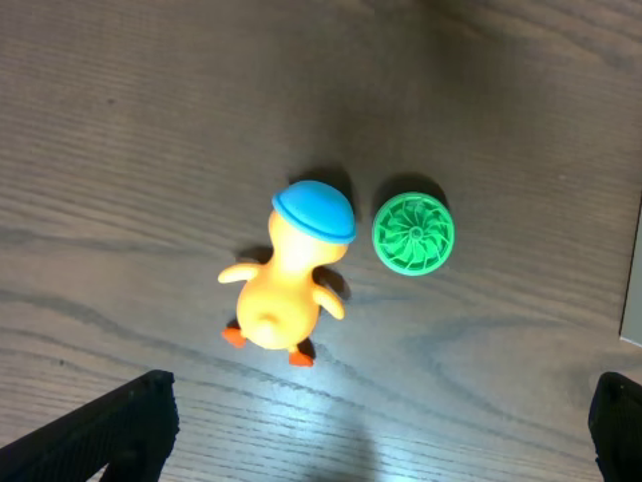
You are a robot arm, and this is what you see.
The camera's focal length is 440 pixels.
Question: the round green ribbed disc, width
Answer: 5.0 cm.

